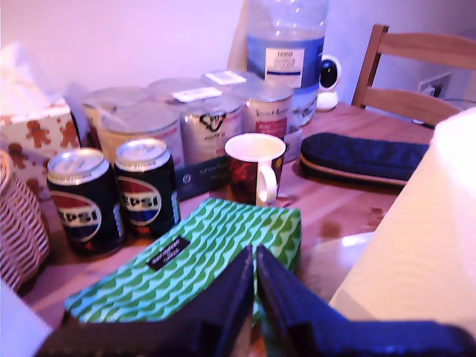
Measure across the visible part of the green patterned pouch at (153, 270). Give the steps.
True size: about 24.1 cm
Endpoints: (65, 304), (300, 215)
Size in the image = sqrt((300 - 65)^2 + (304 - 215)^2) = 251 px
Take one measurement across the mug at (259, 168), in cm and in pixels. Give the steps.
True size: about 6.9 cm
Endpoints: (229, 164), (280, 172)
Size in the image = sqrt((280 - 229)^2 + (172 - 164)^2) = 52 px
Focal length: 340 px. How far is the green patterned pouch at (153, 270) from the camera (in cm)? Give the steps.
Distance = focal length * true size / size in the image = 340 * 24.1 / 251 = 32.6 cm
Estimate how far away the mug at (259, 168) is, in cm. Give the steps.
Distance = focal length * true size / size in the image = 340 * 6.9 / 52 = 45.1 cm
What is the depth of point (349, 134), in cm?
68.4
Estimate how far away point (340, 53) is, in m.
0.892
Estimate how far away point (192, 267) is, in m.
0.356
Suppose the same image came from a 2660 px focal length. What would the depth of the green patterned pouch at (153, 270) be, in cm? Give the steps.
Distance = focal length * true size / size in the image = 2660 * 24.1 / 251 = 255.4 cm
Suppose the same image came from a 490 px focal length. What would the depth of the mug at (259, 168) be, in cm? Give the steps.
Distance = focal length * true size / size in the image = 490 * 6.9 / 52 = 65.0 cm
